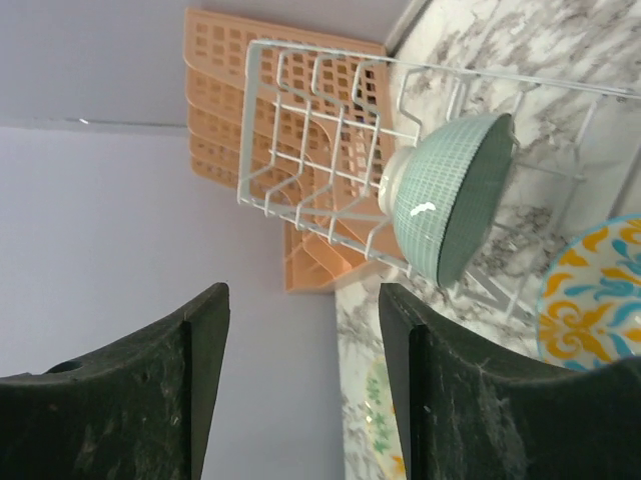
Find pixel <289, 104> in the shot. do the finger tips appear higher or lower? Lower
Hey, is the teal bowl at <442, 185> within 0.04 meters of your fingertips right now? No
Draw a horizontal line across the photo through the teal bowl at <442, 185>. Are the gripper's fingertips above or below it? Below
